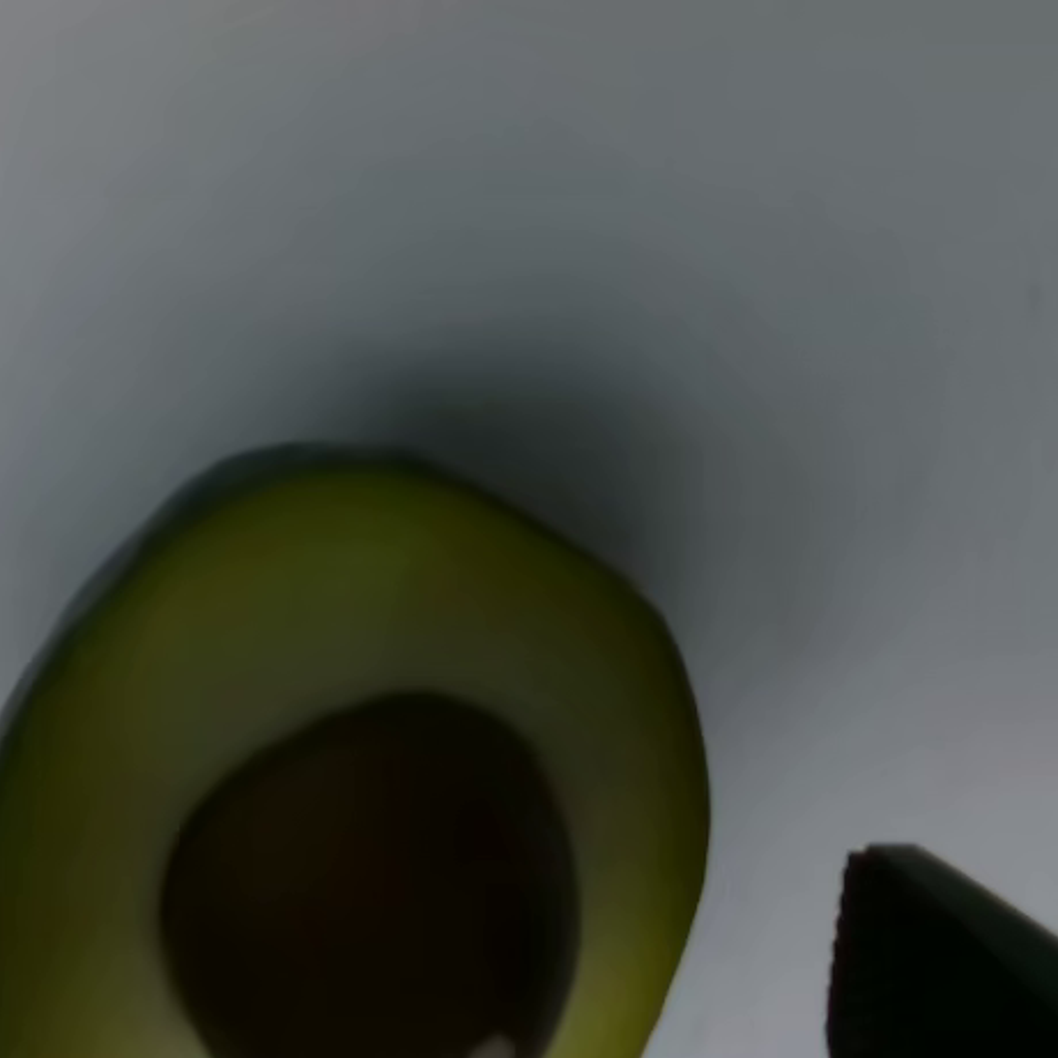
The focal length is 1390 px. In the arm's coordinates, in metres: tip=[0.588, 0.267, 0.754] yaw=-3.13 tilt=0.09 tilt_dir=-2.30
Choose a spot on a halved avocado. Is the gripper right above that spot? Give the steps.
Halved avocado: pixel (336, 806)
Going straight down, the gripper lands at: (386, 901)
Offset right in the picture: about -0.005 m
Offset up in the picture: about 0.018 m
Picture right, in the arm's axes = (cos(yaw), sin(yaw)) = (cos(-3.13), sin(-3.13)) = (-1.000, -0.012)
Picture up, in the arm's axes = (-sin(yaw), cos(yaw)) = (0.012, -1.000)
Move = offset right * picture right + offset up * picture up = -0.005 * (-1.000, -0.012) + 0.018 * (0.012, -1.000) = (0.005, -0.018) m
Goal = tip + move = (0.588, 0.267) + (0.005, -0.018) = (0.593, 0.249) m
Distance to move = sqrt(0.005^2 + (-0.018)^2) = 0.019 m
Lined up (within 0.02 m)? 0.019 < 0.02, so yes
